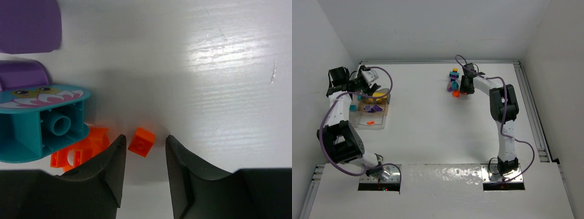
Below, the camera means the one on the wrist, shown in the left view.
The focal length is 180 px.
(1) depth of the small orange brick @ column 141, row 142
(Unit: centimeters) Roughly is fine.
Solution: 14 centimetres
